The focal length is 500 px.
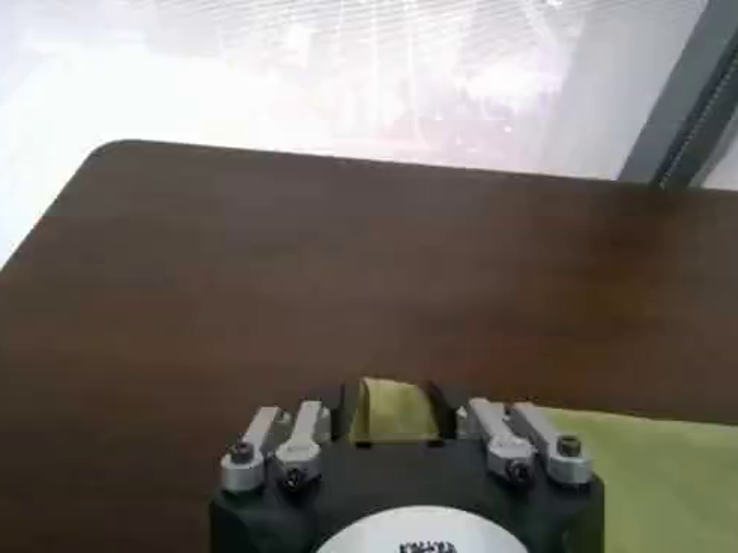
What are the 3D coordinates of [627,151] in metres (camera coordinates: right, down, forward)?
(0.281, -0.136, 0.538)

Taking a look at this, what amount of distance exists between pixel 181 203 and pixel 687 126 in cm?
51.1

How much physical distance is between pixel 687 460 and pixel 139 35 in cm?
52.0

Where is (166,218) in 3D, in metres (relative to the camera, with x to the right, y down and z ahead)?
(-0.130, -0.037, 0.317)

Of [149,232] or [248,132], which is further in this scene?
[248,132]

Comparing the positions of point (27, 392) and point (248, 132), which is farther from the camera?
point (248, 132)

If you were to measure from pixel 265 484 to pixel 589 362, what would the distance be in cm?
19.2

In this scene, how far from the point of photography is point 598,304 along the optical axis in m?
0.28

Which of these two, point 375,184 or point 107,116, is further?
point 107,116

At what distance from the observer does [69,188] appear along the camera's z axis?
13.18 inches

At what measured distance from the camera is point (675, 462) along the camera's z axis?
218 mm

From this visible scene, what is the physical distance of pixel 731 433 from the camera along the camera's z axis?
226 mm

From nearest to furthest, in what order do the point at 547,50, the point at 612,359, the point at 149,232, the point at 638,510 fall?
the point at 638,510, the point at 612,359, the point at 149,232, the point at 547,50

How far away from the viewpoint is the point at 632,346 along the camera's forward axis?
26.4cm

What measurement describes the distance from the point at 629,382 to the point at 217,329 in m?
0.21

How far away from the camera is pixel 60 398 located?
0.748 feet

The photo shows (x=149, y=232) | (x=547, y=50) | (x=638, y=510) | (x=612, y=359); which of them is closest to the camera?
(x=638, y=510)

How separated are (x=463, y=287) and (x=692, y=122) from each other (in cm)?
40.3

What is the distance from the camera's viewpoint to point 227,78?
0.48 metres

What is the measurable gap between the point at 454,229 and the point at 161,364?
19.2 centimetres

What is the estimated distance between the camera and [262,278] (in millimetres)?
285

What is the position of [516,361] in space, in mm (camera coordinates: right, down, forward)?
(76, 44, 255)

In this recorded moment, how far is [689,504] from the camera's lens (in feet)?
0.69
